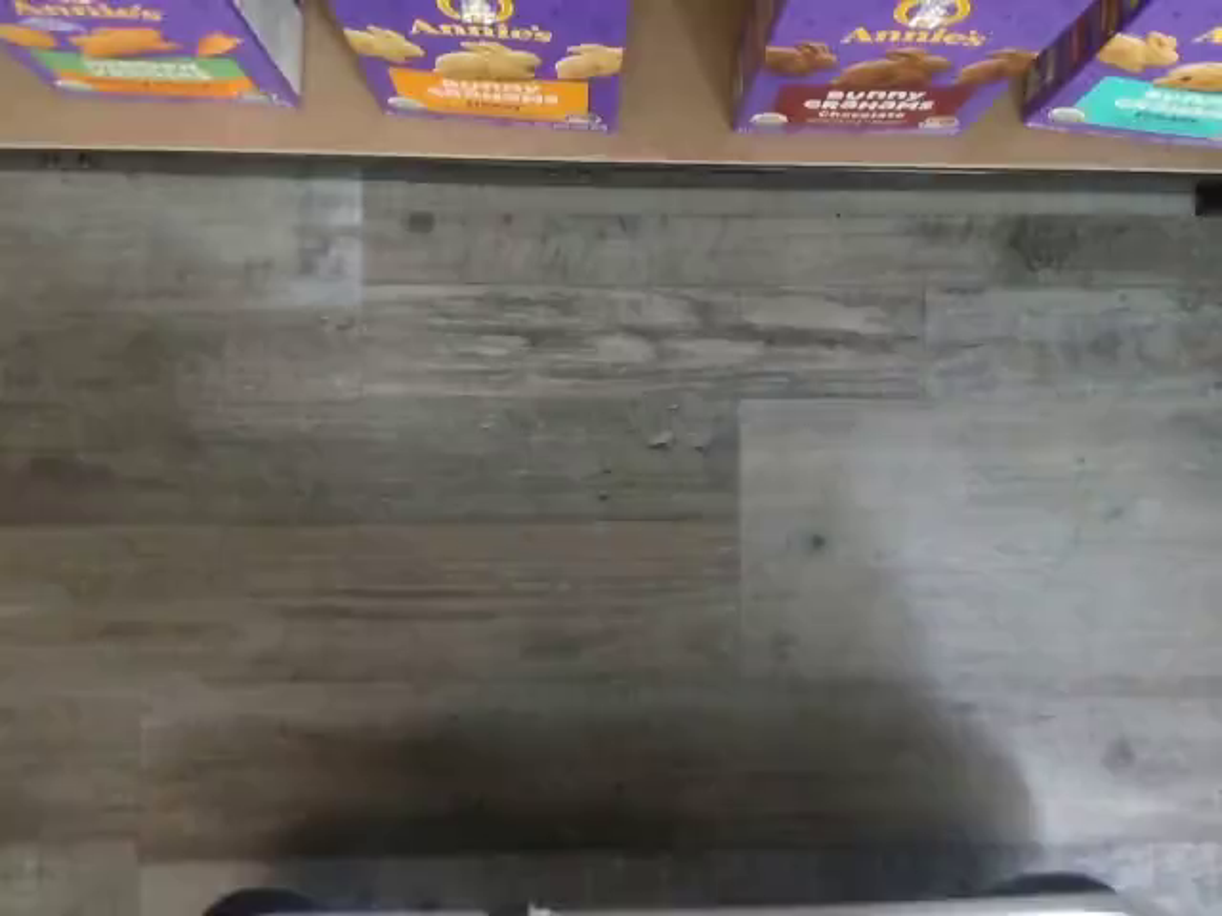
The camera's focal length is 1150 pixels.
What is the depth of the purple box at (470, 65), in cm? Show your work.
Actual size ≈ 13.7 cm
Edge pixels: (361, 65), (621, 65)
Size in pixels = 621 - 361 = 260 px
Distance from the camera = focal length * actual size / size in pixels = 1150 * 13.7 / 260 = 60.6 cm
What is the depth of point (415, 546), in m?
0.75
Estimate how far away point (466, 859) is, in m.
0.74
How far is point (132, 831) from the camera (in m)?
0.73
